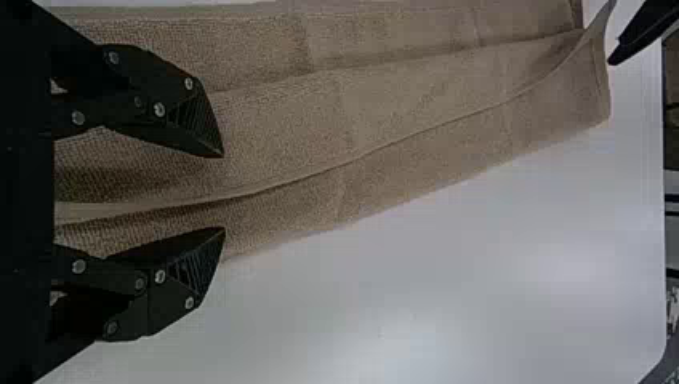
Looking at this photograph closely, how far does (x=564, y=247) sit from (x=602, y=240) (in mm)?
97

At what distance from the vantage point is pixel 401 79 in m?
0.28

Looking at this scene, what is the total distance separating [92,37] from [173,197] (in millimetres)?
92

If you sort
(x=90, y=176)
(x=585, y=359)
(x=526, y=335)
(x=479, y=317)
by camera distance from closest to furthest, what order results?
(x=90, y=176) → (x=479, y=317) → (x=526, y=335) → (x=585, y=359)

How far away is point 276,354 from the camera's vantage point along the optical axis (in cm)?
24.3

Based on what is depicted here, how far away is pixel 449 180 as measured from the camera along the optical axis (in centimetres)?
30.8

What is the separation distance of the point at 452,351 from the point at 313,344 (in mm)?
153

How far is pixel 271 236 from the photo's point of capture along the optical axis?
225 millimetres

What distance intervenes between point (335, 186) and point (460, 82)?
15.6 centimetres

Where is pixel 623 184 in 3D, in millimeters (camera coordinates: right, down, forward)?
(404, -8, 499)

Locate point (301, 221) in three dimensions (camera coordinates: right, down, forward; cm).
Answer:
(-2.9, 2.1, 23.6)

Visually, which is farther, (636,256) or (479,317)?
(636,256)

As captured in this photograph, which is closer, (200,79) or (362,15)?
(200,79)

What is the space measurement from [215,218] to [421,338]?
8.42 inches

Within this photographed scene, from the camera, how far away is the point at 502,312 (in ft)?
1.21

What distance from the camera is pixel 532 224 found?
0.39 meters

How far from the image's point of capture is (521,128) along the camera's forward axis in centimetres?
35.6

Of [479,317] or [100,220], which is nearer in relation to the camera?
[100,220]

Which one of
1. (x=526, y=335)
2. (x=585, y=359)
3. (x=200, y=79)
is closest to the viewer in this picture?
(x=200, y=79)

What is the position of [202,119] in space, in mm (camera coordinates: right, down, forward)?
(-71, -36, 172)

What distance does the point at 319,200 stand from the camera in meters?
0.24

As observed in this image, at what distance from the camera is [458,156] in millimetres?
314

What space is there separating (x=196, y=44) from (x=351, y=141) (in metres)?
0.12
